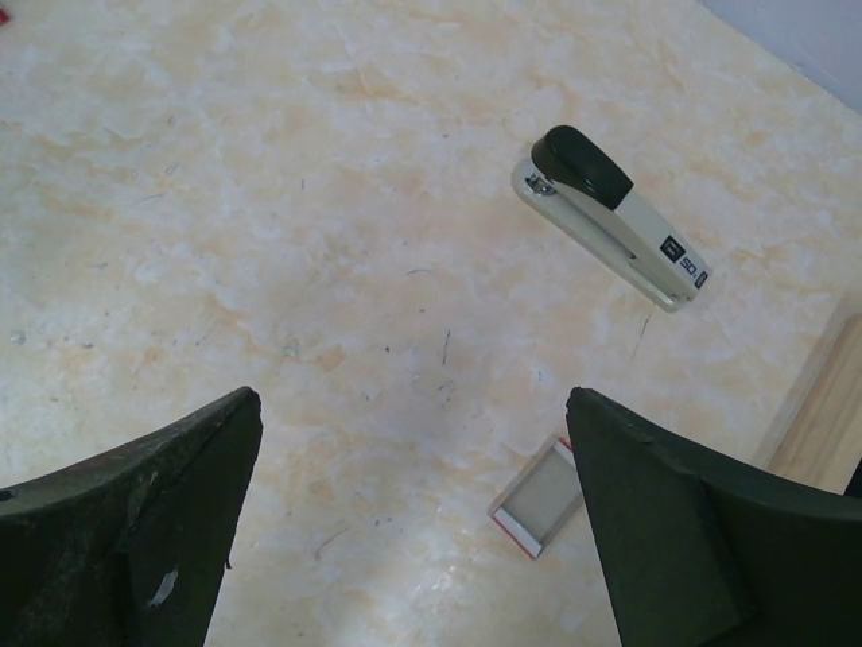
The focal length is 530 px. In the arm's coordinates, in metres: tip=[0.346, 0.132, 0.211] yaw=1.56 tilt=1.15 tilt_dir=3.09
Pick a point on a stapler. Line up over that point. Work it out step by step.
Stapler: at (567, 178)
Spot straight below the gripper: (389, 441)
Gap right in the picture ~ 0.107 m
Gap up in the picture ~ 0.161 m
Picture right, in the arm's axes = (cos(yaw), sin(yaw)) = (cos(1.56), sin(1.56)) = (0.011, 1.000)
Picture up, in the arm's axes = (-sin(yaw), cos(yaw)) = (-1.000, 0.011)
Move = gap right * picture right + gap up * picture up = 0.107 * (0.011, 1.000) + 0.161 * (-1.000, 0.011) = (-0.160, 0.109) m
New position = tip + move = (0.346, 0.132) + (-0.160, 0.109) = (0.186, 0.241) m
Distance to move = sqrt((-0.160)**2 + 0.109**2) = 0.194 m
Already lined up (within 0.02 m)? 0.194 >= 0.02, so no
